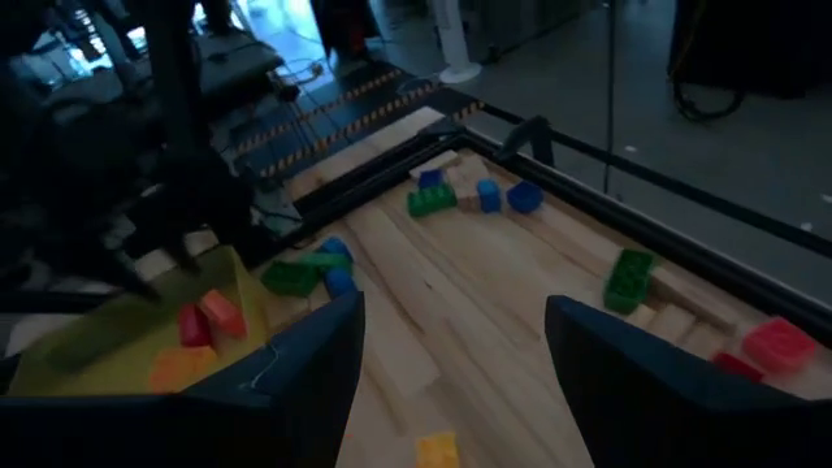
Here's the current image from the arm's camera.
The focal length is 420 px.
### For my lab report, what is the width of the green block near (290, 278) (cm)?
roughly 3.8 centimetres

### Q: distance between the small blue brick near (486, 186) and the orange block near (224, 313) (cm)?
roughly 35.3 centimetres

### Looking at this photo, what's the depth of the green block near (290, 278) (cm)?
roughly 50.1 centimetres

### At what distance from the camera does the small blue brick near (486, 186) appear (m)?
roughly 0.547 metres

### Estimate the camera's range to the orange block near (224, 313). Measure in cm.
roughly 48.2 centimetres

